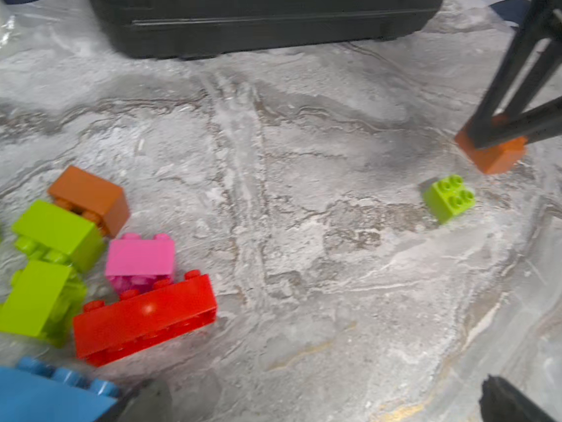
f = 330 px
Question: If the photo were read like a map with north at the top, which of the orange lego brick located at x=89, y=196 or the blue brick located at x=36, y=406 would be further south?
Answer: the blue brick

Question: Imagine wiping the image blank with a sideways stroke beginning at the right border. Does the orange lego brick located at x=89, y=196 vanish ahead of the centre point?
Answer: no

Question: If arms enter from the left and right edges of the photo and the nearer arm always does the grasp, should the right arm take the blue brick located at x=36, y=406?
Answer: no

